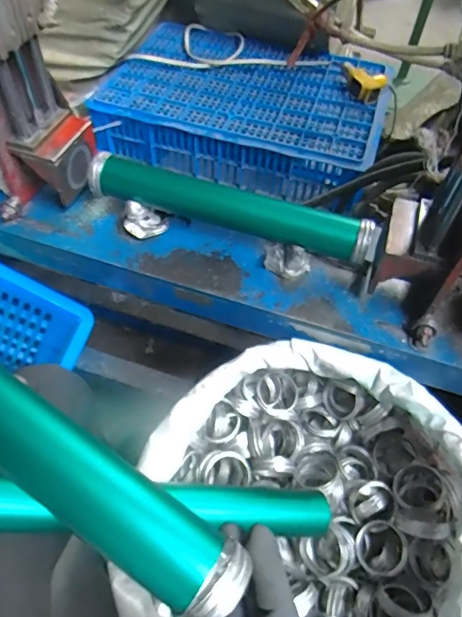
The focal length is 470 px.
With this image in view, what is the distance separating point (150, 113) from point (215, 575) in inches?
37.66

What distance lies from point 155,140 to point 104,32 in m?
0.238

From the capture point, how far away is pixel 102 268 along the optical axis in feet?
2.036

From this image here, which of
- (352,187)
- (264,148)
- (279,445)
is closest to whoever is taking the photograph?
(279,445)

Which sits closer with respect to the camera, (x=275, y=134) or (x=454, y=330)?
(x=454, y=330)

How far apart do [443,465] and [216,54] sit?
105.4 centimetres

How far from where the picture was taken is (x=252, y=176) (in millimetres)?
1046

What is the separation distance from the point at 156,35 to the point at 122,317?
0.746m

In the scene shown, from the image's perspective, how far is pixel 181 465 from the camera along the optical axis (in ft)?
1.829

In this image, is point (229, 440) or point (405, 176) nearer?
point (229, 440)

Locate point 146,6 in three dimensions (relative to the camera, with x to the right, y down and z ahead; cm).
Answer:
(-18.3, -65.1, 101.3)

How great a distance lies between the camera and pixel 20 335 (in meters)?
0.835

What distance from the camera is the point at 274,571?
0.296 m

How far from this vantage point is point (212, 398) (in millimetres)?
566

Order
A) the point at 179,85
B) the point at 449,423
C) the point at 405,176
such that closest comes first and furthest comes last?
1. the point at 449,423
2. the point at 405,176
3. the point at 179,85

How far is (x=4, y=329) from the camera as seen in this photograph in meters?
0.829

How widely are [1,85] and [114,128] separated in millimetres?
542

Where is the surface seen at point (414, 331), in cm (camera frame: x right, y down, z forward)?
(21.4, 2.7, 54.7)

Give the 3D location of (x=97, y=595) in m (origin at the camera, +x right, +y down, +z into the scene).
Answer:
(-0.231, 0.496, 0.812)

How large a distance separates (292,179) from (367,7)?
1812 mm

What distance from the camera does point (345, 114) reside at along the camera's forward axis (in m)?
1.038

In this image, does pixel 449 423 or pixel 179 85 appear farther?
pixel 179 85

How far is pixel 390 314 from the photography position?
57.2 cm
